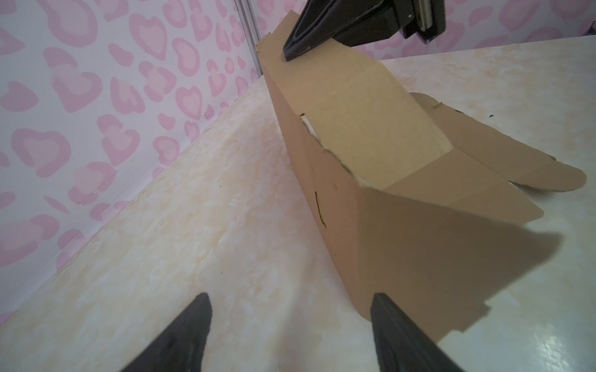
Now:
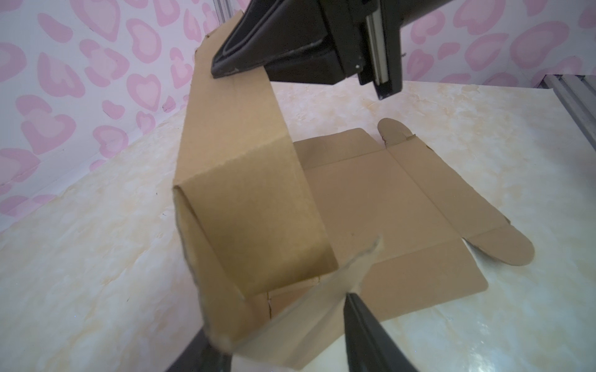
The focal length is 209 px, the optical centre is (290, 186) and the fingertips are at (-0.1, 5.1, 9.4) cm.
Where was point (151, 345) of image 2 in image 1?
[253, 305]
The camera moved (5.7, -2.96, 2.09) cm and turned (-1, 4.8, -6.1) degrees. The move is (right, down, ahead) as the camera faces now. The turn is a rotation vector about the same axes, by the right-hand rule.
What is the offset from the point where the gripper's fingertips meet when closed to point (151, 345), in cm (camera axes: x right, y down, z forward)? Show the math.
In image 1: (253, 305)
Lens distortion: small
Without the rotation = (253, 305) rotated by (1, -4.8, 6.1) degrees = (223, 297)
Parallax in x = 223 - 151 = 72 px
Pixels from centre = 223 - 290 = -67 px
Depth = (focal length * move right - pixels from centre * move ahead) / parallax = (209 * 5.7 - (-67) * 2.09) / 72 = (1191.3 - (-140.03)) / 72 = 1331.33 / 72 = 18.5 cm
Right of the camera ≈ -12.4 cm
Down from the camera ≈ 13.3 cm
From the fingertips = (right, down, depth) - fingertips = (-12.4, 13.3, 18.5) - (-0.1, 5.1, 9.4) = (-12.3, 8.2, 9.1) cm
Would closing now pinch that exact spot? no
